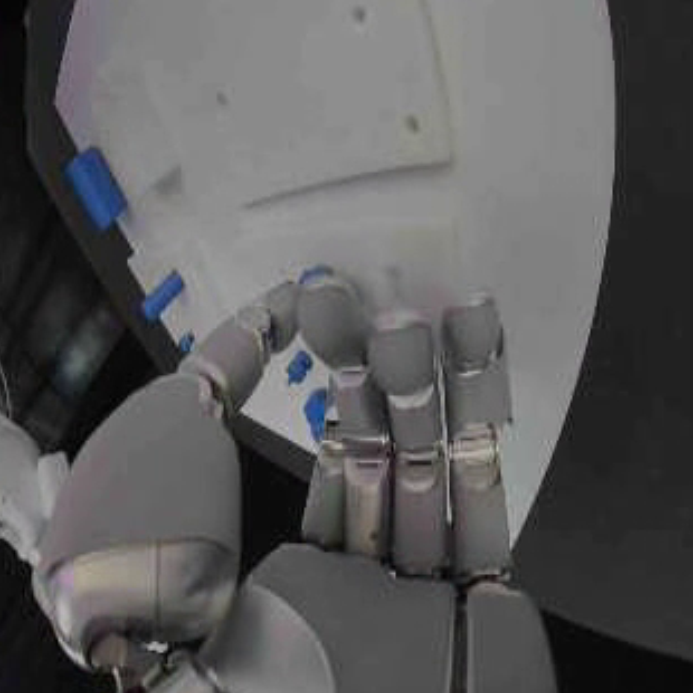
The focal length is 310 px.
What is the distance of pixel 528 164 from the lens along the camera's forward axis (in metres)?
0.081

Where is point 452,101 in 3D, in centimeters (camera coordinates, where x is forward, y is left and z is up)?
(8.2, -3.5, 6.1)

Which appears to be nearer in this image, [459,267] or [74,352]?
[459,267]

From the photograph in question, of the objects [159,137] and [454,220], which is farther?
[159,137]

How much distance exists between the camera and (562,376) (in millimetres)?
116

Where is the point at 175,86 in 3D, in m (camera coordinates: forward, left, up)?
(0.116, 0.080, 0.107)

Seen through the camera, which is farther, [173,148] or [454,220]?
[173,148]

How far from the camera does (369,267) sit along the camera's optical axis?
12.7 cm

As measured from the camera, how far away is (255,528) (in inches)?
27.76

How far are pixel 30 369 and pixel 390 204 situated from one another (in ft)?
4.433

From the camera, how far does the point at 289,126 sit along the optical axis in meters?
0.107

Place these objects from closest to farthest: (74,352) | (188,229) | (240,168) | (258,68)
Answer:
(258,68), (240,168), (188,229), (74,352)

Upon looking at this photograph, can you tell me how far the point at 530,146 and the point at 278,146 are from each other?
0.306 ft

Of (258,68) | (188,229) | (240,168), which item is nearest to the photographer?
(258,68)

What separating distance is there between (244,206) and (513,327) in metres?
0.136

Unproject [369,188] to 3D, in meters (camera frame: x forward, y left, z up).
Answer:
(0.113, -0.010, 0.049)

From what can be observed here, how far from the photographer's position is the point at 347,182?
116 millimetres

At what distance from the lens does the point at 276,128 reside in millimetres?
110

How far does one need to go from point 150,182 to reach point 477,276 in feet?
0.615

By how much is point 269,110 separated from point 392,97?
2.00 inches

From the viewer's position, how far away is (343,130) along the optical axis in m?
0.099

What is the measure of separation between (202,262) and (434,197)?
159 mm

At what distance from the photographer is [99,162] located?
0.180 meters
